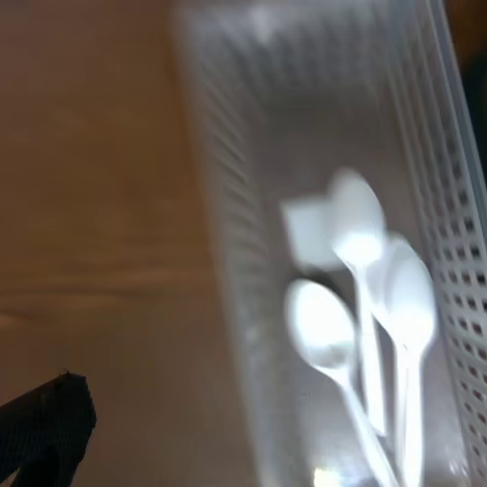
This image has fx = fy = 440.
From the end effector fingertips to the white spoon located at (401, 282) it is 0.205 meters.
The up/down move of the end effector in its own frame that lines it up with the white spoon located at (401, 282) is 0.076 meters down.
